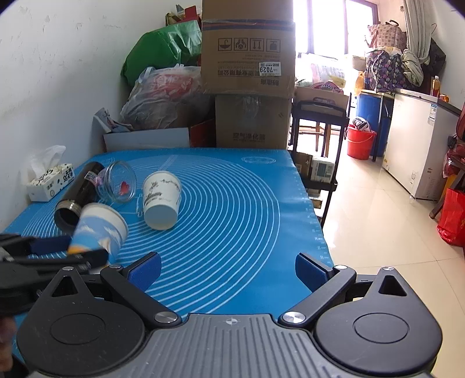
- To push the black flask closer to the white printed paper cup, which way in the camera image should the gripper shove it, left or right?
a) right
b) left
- a)
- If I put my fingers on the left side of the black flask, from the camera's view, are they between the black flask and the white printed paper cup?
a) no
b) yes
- a)
